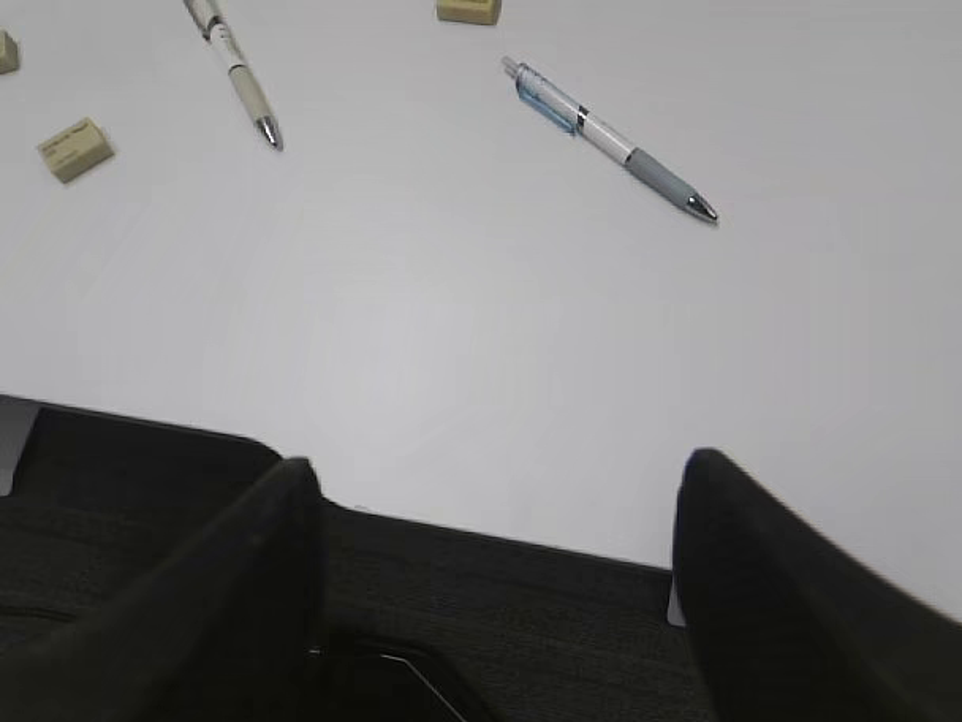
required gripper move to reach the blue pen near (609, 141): Right by 2.5 inches, up by 0.2 inches, forward by 12.3 inches
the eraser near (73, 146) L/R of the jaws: Left
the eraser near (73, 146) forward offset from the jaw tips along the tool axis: 13.1 inches
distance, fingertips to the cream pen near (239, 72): 15.2 inches
